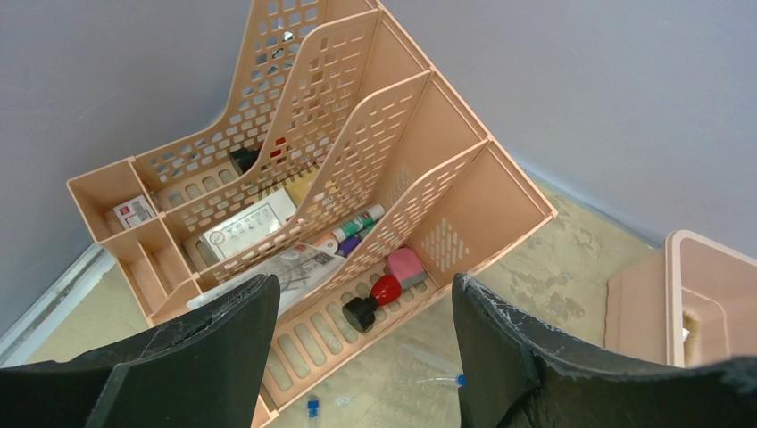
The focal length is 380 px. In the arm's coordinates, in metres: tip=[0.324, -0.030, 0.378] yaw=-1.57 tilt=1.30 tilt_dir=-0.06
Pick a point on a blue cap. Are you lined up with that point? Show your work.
Blue cap: at (313, 405)
Going straight down, the gripper lands at: (307, 367)
Gap right in the image ≈ 0.011 m
Gap up in the image ≈ -0.041 m
Image right, in the arm's axes = (cos(yaw), sin(yaw)) = (cos(-1.57), sin(-1.57)) = (0.001, -1.000)
Image up, in the arm's axes = (-sin(yaw), cos(yaw)) = (1.000, 0.001)
Move = gap right × image right + gap up × image up = 0.011 × (0.001, -1.000) + (-0.041) × (1.000, 0.001) = (-0.041, -0.011) m
New position = tip + move = (0.324, -0.030) + (-0.041, -0.011) = (0.283, -0.041) m
Length of the move = √((-0.041)² + (-0.011)²) = 0.042 m
Lined up (within 0.02 m)? 0.042 ≥ 0.02, so no
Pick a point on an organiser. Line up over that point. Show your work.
Organiser: at (393, 125)
Going straight down, the gripper lands at: (307, 367)
Gap right in the image ≈ 0.052 m
Gap up in the image ≈ 0.209 m
Image right, in the arm's axes = (cos(yaw), sin(yaw)) = (cos(-1.57), sin(-1.57)) = (0.001, -1.000)
Image up, in the arm's axes = (-sin(yaw), cos(yaw)) = (1.000, 0.001)
Move = gap right × image right + gap up × image up = 0.052 × (0.001, -1.000) + 0.209 × (1.000, 0.001) = (0.209, -0.052) m
New position = tip + move = (0.324, -0.030) + (0.209, -0.052) = (0.533, -0.082) m
Length of the move = √(0.209² + (-0.052)²) = 0.215 m
Already lined up (within 0.02 m)? 0.215 ≥ 0.02, so no
